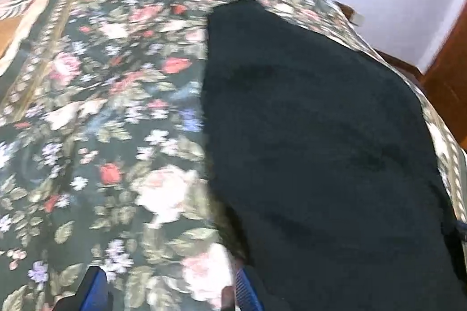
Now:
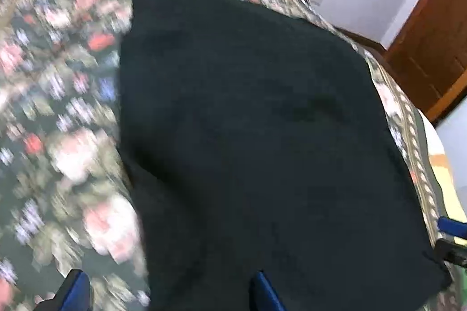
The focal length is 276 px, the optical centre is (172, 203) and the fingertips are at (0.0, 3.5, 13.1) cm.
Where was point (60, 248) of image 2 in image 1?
[153, 292]
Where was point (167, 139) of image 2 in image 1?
[255, 180]
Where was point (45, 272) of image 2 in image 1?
out of view
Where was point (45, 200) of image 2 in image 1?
[130, 238]
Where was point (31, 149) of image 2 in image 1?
[108, 177]
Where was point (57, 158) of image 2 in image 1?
[140, 192]
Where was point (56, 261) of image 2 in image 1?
[150, 305]
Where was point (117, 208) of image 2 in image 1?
[216, 255]
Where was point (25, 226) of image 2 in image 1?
[109, 265]
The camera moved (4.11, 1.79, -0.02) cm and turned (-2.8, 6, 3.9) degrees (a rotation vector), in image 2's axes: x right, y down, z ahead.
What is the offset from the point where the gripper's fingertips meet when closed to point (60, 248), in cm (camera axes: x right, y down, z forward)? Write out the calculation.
Match in image 1: (153, 292)
Lens distortion: too large to triangulate
Depth: about 14.5 cm
Right of the camera: about -6.3 cm
Down from the camera: about 2.5 cm
Offset = (right, down, depth) - fingertips = (-6.3, 2.5, 14.5) - (0.0, 3.5, 13.1) = (-6.3, -1.0, 1.4) cm
Between the fingers? no
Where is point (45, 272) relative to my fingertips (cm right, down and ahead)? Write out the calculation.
Match in image 1: out of view, so can't triangulate
Depth: about 13.8 cm
Right of the camera: about -7.0 cm
Down from the camera: about 3.9 cm
Offset = (right, down, depth) - fingertips = (-7.0, 3.9, 13.8) - (0.0, 3.5, 13.1) = (-7.0, 0.4, 0.7) cm
Between the fingers? no
